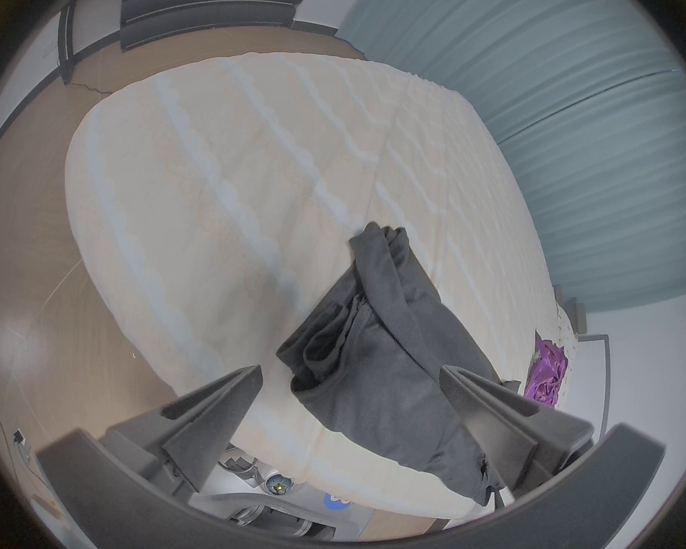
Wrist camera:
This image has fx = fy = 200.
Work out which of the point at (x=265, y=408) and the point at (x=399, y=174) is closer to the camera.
the point at (x=265, y=408)

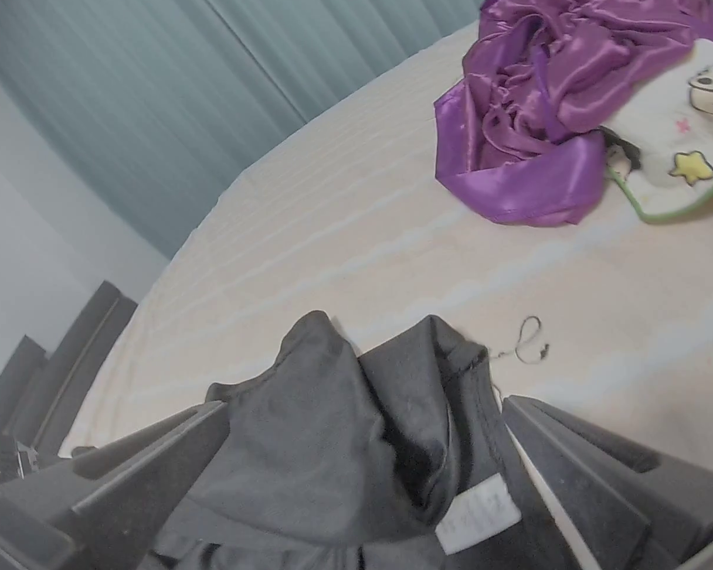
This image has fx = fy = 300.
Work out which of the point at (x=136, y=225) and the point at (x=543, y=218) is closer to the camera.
the point at (x=543, y=218)

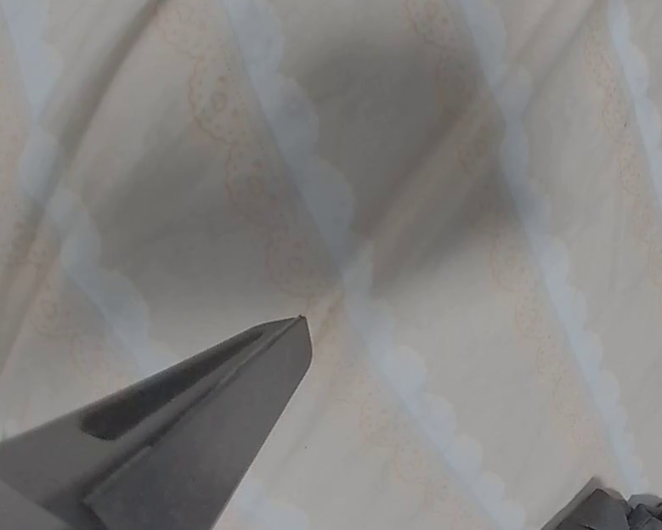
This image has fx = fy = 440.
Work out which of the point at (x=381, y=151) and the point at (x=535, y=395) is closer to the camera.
the point at (x=381, y=151)

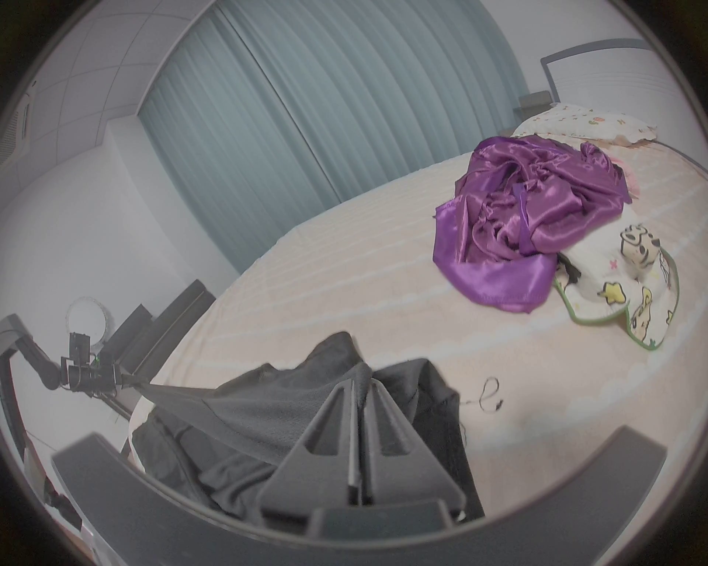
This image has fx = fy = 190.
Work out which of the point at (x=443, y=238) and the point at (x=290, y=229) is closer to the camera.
the point at (x=443, y=238)

